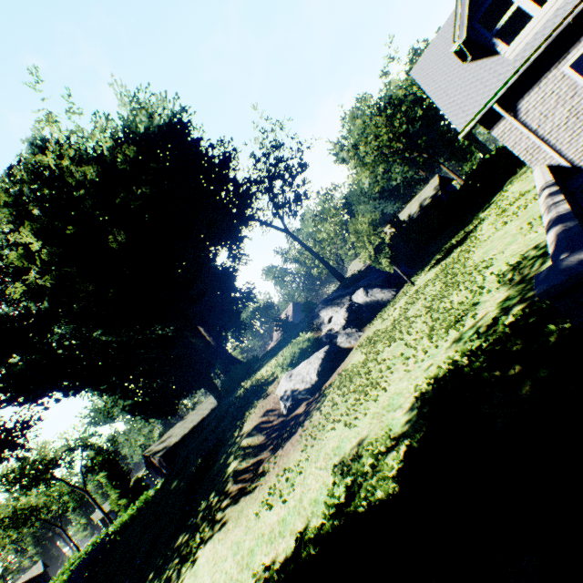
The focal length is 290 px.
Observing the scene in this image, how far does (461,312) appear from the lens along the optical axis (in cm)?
684

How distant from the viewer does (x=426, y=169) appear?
79.6 metres

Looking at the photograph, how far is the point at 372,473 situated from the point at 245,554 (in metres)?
3.43

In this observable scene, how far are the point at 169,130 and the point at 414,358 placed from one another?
2754 centimetres

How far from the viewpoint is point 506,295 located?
18.6 feet

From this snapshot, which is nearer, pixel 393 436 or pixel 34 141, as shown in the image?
pixel 393 436

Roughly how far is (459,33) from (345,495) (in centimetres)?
1285

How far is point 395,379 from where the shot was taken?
664cm

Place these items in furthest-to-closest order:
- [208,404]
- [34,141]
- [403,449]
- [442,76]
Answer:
[208,404] > [34,141] > [442,76] > [403,449]

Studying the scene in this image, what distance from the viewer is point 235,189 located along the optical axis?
29.5 metres

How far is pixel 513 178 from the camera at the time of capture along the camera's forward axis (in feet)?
61.6

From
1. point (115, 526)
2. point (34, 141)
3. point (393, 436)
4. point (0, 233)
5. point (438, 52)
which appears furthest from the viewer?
point (115, 526)

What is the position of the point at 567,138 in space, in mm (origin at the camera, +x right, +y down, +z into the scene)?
(8425, -4650, 8883)

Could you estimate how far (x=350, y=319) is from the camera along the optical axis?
1723 cm

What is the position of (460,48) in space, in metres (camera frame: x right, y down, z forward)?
(5.51, -7.91, 9.50)

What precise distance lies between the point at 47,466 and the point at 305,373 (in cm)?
5313

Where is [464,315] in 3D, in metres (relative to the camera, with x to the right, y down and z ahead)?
(3.90, 0.55, 6.58)

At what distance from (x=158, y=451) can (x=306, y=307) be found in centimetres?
3507

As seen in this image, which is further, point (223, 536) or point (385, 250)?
point (385, 250)

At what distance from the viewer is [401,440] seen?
170 inches

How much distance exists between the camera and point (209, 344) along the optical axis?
3056 cm

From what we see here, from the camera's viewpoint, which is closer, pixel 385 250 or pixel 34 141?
pixel 385 250

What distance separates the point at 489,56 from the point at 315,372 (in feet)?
43.6
